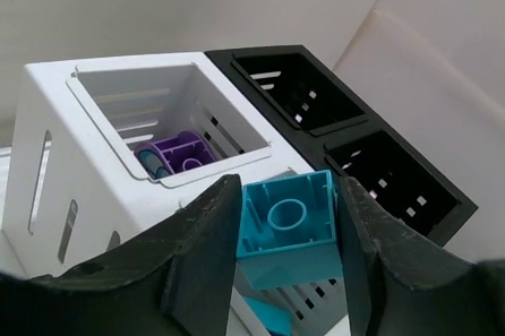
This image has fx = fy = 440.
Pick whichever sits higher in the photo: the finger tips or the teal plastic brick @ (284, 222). The finger tips.
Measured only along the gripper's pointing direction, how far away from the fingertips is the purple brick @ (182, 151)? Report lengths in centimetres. 7.8 centimetres.
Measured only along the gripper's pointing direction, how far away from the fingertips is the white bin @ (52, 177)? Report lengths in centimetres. 3.5 centimetres.
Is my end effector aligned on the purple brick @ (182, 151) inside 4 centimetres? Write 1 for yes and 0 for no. 0
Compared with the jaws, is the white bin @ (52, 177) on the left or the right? Left.
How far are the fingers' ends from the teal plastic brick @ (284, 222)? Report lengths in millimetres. 13 millimetres.
